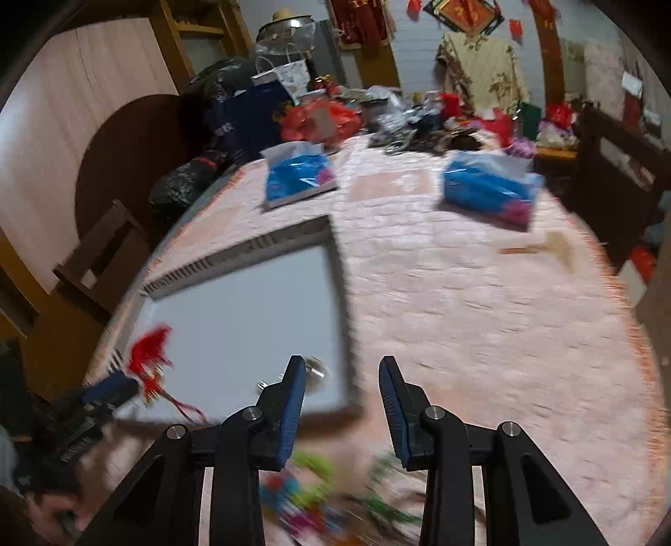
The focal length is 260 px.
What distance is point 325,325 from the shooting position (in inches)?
9.43

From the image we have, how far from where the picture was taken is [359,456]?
6.24 inches

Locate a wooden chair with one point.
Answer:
(100,252)

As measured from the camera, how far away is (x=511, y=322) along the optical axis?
190 mm

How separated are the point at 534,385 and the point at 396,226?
0.241 meters

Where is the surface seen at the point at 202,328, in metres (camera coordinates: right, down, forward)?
(-0.164, 0.037, 0.283)

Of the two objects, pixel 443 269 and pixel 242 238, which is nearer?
pixel 443 269

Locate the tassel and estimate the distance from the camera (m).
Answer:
(149, 353), 0.277 m

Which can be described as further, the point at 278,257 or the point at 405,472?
the point at 278,257

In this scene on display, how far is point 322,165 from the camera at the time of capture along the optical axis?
41.1cm

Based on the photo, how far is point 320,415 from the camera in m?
0.160

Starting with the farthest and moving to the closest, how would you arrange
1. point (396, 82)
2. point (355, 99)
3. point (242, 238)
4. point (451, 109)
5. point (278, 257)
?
point (396, 82)
point (451, 109)
point (355, 99)
point (242, 238)
point (278, 257)

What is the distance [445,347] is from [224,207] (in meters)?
0.536

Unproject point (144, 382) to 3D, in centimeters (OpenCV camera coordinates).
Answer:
(-23.9, 10.4, 24.3)

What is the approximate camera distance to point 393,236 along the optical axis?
0.991 feet

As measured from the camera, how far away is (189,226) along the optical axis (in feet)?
1.732

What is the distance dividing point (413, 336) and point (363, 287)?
0.076 m

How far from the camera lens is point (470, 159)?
0.923 ft

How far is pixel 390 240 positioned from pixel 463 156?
173 mm

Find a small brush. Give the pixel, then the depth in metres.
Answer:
(540, 248), 0.225 metres
